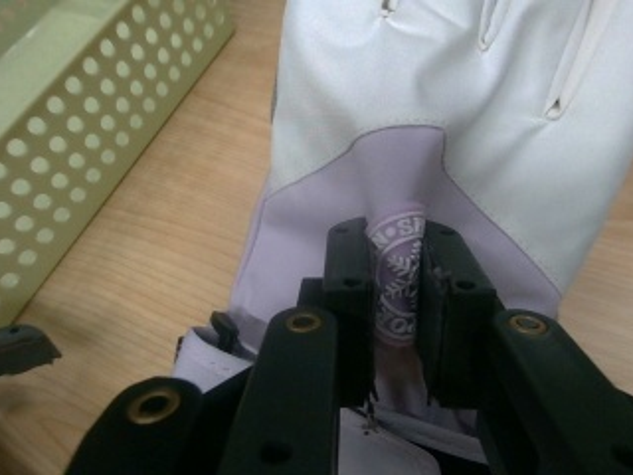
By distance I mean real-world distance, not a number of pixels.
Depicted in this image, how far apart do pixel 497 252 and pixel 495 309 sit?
47 millimetres

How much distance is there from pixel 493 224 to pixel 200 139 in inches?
9.28

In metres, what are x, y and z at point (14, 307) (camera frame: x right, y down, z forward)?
(-0.174, 0.041, 0.261)

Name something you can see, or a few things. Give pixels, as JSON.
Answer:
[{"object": "white glove", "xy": [483, 127]}]

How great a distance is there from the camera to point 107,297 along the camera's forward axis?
26.0 cm

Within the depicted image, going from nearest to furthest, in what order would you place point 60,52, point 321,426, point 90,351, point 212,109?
point 321,426
point 90,351
point 212,109
point 60,52

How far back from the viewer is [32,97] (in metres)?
0.23

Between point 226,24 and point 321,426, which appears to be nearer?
point 321,426

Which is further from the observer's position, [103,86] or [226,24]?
[226,24]

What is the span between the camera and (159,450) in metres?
0.05

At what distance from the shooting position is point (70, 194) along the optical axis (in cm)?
26.5

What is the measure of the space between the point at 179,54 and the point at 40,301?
0.18m

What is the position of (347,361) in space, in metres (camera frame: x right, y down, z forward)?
(0.006, 0.022, 0.078)

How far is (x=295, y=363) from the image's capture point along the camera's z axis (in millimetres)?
62

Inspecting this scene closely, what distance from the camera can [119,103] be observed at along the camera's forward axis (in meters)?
0.27

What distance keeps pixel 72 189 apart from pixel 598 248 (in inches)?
11.72

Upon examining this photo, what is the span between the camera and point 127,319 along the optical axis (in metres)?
0.25

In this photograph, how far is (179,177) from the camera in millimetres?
291
